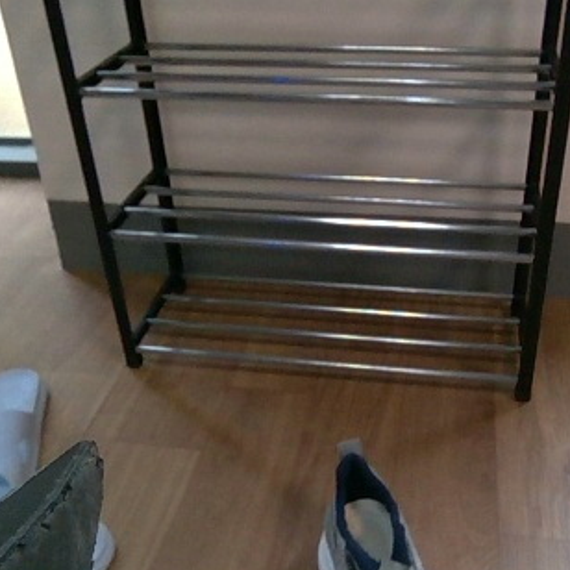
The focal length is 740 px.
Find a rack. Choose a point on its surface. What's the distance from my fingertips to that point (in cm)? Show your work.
Where the fingertips would meet: at (405, 468), depth ≈ 10.0 cm
Rack: at (271, 321), depth ≈ 101.1 cm
Ahead = object depth - fingertip depth = 101.1 - 10.0 = 91.1 cm
Right of the fingertips ≈ -11.3 cm
Down from the fingertips ≈ 0.2 cm
Straight-line distance = √(ahead² + right² + down²) = √(91.1² + (-11.3)² + 0.2²) = 91.8 cm
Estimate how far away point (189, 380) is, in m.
0.903
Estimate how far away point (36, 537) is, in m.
0.080
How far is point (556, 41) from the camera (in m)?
0.767
